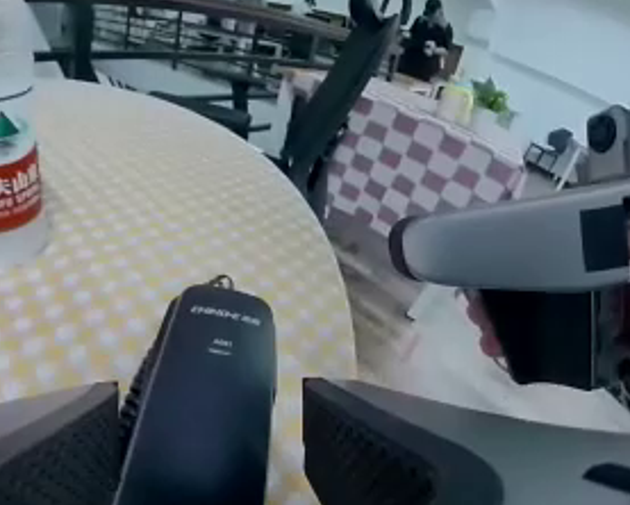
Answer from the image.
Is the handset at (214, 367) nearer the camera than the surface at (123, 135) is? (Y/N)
Y.

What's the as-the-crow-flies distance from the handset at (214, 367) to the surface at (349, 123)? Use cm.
Somewhere around 129.7 cm.

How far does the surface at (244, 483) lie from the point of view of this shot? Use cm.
Looks like 10.9 cm.

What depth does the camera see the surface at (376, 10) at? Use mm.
About 680 mm.

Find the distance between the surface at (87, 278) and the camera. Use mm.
Estimated at 205 mm.

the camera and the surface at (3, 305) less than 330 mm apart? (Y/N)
Y.

